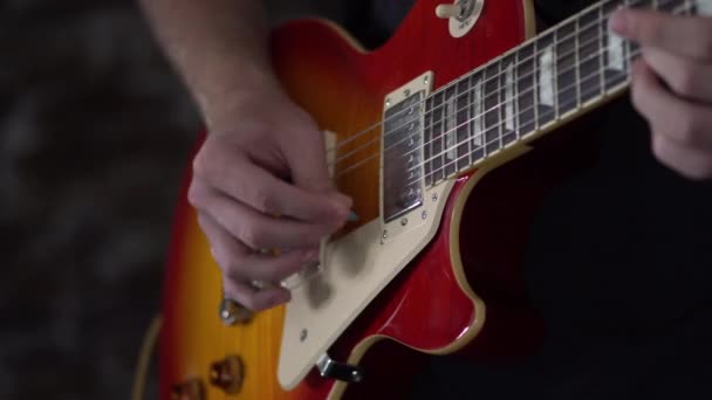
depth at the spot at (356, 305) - 68 centimeters
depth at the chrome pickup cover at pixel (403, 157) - 67 centimeters
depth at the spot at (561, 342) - 71 centimeters
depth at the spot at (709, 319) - 68 centimeters
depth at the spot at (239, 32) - 83 centimeters
